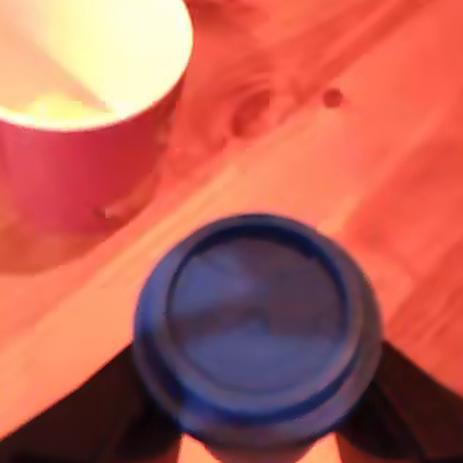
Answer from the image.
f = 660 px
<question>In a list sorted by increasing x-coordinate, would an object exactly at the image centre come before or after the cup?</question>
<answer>after</answer>
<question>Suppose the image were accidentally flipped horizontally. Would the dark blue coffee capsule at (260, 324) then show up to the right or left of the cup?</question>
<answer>left</answer>
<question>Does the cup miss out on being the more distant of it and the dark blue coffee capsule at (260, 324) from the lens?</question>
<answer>no</answer>
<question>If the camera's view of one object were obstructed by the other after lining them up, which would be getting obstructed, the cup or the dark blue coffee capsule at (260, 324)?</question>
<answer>the cup</answer>
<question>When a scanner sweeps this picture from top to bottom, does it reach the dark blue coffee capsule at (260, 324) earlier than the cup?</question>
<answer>no</answer>
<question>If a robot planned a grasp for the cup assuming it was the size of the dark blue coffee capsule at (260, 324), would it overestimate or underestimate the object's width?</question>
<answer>underestimate</answer>
